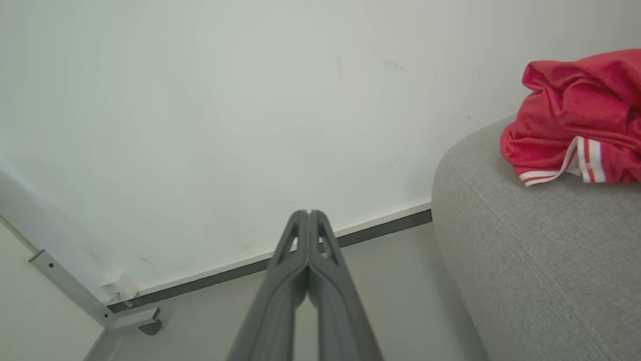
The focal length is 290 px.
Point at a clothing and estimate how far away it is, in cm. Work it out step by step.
Location: (604, 125)
Endpoints: (598, 55), (598, 181)
Size in the image = 181 - 55 = 126 px
Physical size ≈ 10.3 cm
Depth = focal length × physical size / size in the image = 290 × 10.3 / 126 = 23.7 cm
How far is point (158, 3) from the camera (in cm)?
57.1
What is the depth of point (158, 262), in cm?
94.6
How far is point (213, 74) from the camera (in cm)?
63.7
